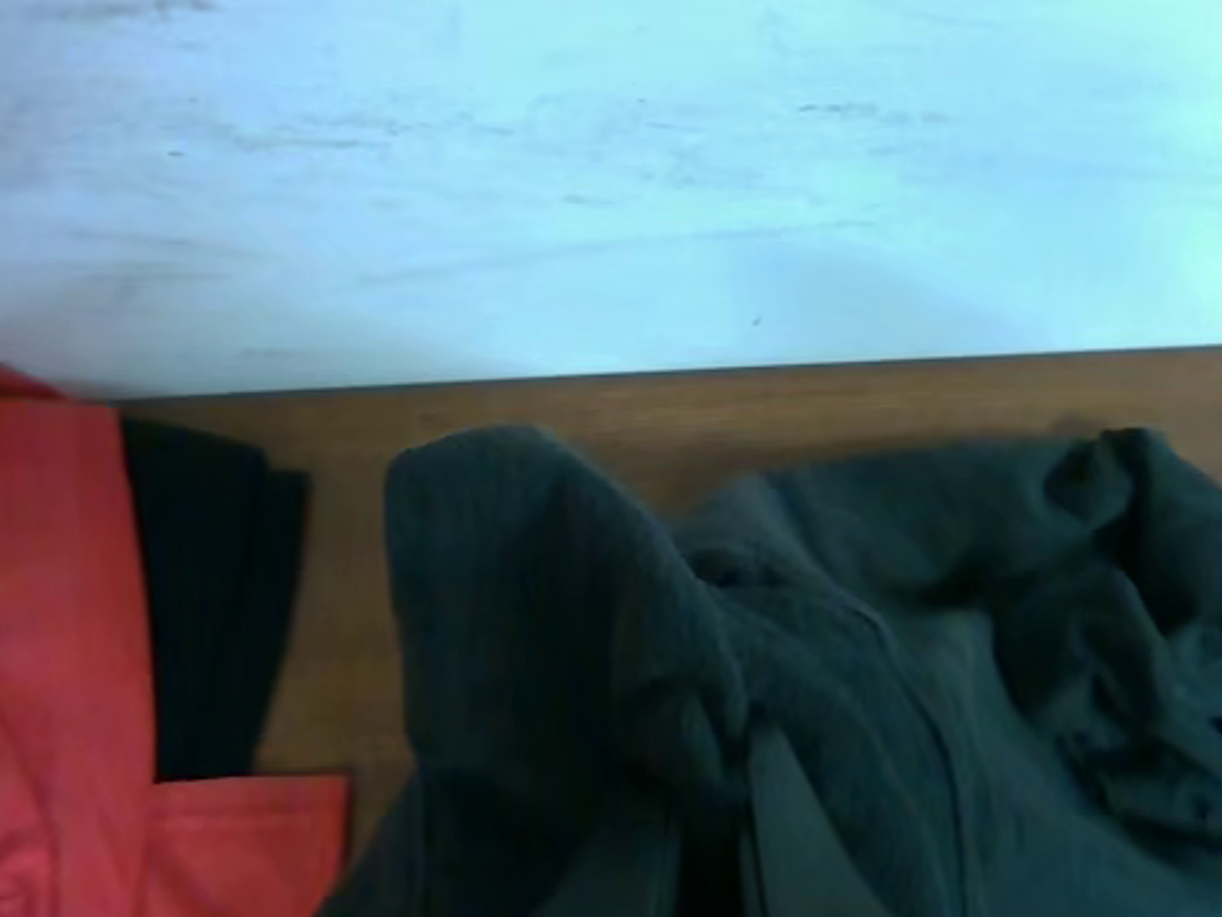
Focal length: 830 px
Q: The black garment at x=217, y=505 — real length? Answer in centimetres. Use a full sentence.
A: The maximum extent of the black garment at x=217, y=505 is roughly 12.3cm.
